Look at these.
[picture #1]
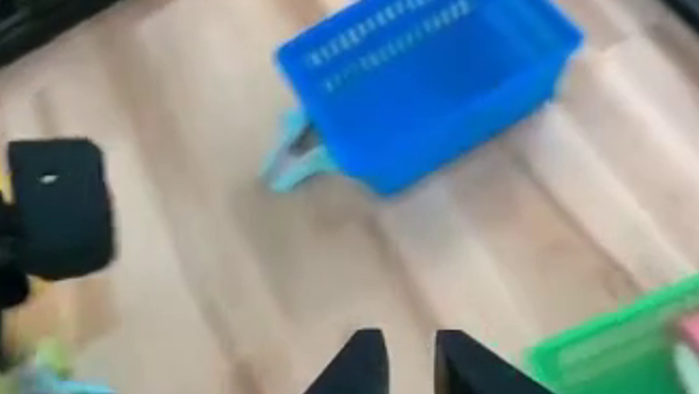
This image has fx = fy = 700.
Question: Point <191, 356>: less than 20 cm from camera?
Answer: no

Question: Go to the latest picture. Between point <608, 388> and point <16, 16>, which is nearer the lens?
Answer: point <608, 388>

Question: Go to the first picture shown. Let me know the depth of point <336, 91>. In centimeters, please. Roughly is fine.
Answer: 48

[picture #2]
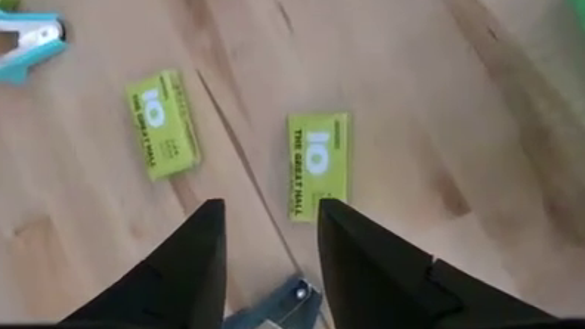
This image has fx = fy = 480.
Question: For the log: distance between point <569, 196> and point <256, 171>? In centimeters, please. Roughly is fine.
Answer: 14

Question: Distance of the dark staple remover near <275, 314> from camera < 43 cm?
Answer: yes

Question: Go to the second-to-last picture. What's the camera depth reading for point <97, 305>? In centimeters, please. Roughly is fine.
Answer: 46

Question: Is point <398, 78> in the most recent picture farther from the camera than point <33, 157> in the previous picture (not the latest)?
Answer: no

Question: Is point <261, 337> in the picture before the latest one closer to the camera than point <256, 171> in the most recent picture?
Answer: no

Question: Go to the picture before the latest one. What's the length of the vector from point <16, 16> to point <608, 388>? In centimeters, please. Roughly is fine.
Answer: 54

